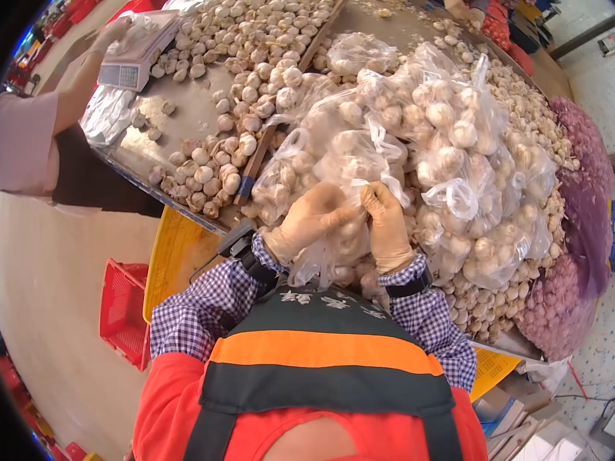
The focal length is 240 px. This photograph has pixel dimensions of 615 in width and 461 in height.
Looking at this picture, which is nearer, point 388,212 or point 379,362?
point 379,362

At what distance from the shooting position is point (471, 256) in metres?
0.381

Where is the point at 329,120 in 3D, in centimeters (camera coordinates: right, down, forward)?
(3.8, -21.2, 41.8)

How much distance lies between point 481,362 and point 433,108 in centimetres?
121.3

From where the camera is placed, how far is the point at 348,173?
40.8cm

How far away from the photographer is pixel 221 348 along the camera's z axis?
216 millimetres

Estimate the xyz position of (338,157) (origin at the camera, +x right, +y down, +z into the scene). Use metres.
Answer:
(0.056, -0.137, 0.425)

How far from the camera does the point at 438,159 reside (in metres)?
0.341

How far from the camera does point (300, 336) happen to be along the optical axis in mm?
226

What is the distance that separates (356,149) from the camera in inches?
16.00

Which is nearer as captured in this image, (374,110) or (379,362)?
(379,362)

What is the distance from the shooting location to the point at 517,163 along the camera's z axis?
13.41 inches

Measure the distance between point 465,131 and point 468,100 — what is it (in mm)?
65

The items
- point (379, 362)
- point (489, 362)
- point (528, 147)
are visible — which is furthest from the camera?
point (489, 362)

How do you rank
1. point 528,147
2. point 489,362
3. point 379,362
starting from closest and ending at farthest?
point 379,362
point 528,147
point 489,362

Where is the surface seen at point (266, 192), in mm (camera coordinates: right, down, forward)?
(-87, -79, 489)

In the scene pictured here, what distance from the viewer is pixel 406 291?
0.337m

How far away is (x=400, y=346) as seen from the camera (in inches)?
8.67

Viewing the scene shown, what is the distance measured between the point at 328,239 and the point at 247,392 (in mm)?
280

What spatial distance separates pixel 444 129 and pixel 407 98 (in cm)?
10.2

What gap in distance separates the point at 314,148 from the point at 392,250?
302 mm

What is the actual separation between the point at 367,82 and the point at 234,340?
0.459 meters
